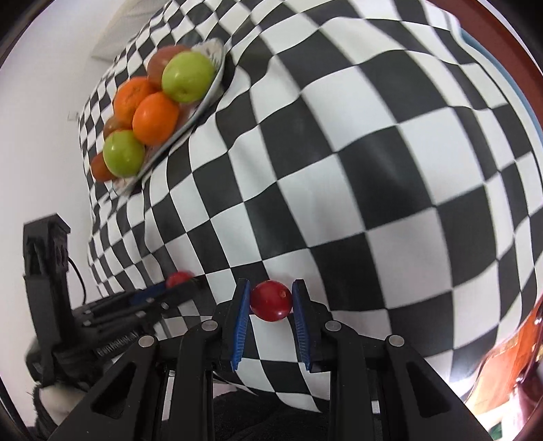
Q: Is pixel [94, 240] set back farther from the camera than pixel [116, 337]? (Y/N)
A: Y
Q: What's nearer the camera in this picture, pixel [149, 73] or pixel [408, 275]?
A: pixel [408, 275]
Q: Work out how far pixel [149, 73] is from pixel [94, 240]. Answer in mm.
A: 302
Q: How far does pixel [408, 275] sit from pixel [345, 299]? Answer in mm.
A: 42
